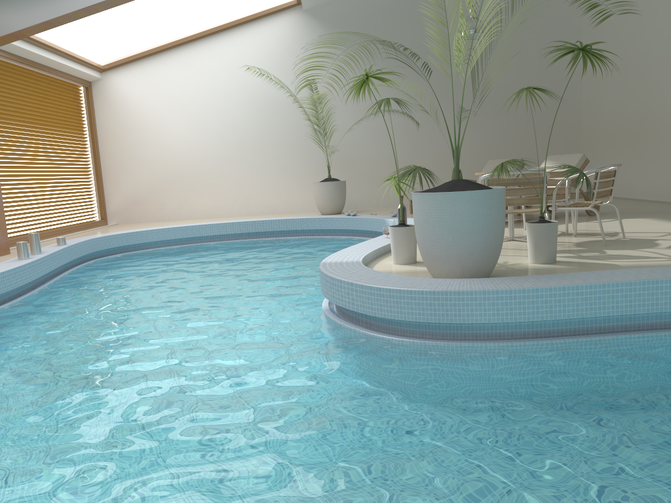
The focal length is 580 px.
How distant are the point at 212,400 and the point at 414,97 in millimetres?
10315

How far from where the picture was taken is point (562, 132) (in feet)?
40.1

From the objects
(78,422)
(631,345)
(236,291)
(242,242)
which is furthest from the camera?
(242,242)

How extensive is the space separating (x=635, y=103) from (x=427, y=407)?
9.36m

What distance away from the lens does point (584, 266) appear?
14.3 feet

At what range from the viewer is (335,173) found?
487 inches

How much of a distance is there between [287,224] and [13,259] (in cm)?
455

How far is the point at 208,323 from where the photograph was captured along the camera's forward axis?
4.44 metres

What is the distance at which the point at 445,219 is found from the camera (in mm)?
3902

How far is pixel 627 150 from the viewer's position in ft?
34.1

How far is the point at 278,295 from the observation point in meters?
5.32

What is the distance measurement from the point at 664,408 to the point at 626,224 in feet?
15.8

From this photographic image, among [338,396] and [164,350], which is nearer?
[338,396]

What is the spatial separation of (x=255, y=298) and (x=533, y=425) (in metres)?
3.25

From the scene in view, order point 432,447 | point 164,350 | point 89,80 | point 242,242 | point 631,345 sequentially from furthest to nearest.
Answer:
1. point 89,80
2. point 242,242
3. point 164,350
4. point 631,345
5. point 432,447

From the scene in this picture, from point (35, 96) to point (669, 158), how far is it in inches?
422

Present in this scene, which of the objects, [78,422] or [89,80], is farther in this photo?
[89,80]

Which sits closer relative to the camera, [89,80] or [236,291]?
[236,291]

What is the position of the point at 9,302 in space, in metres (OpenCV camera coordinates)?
(-3.24, 0.50, 5.77)

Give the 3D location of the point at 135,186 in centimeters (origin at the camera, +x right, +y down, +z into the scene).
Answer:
(-427, -138, 1243)

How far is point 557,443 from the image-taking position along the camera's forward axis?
2230mm

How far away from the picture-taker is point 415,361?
326 cm

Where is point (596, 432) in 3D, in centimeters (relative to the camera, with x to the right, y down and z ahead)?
(103, 72, 229)
